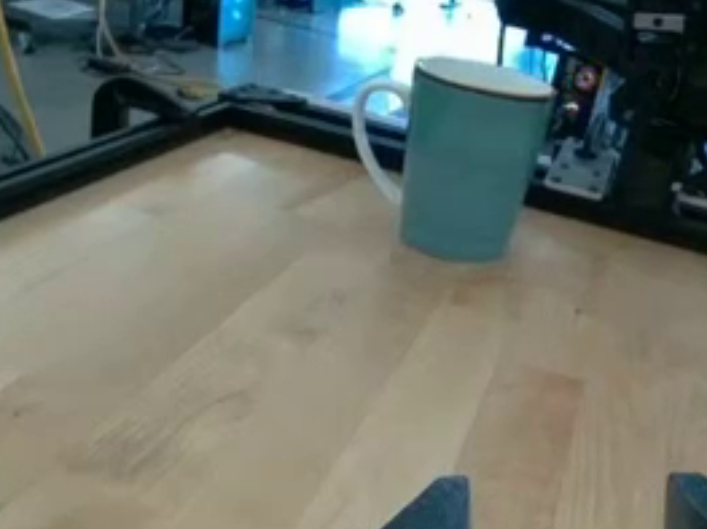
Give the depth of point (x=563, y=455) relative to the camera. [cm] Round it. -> 39
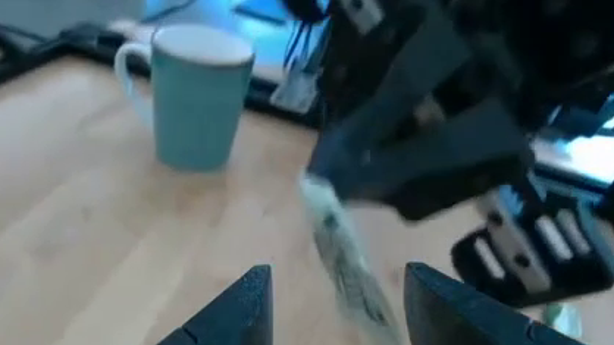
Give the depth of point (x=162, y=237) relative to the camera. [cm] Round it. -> 39
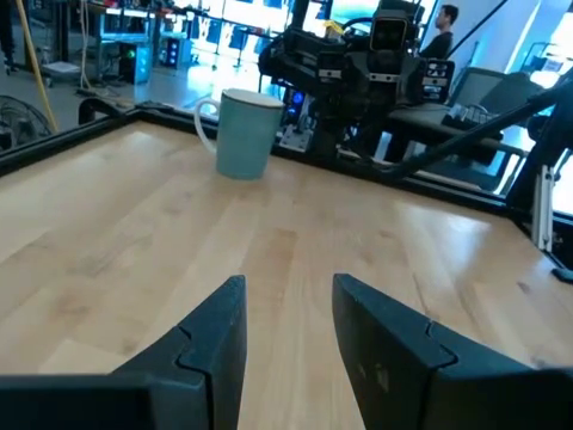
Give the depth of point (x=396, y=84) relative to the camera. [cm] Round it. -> 52
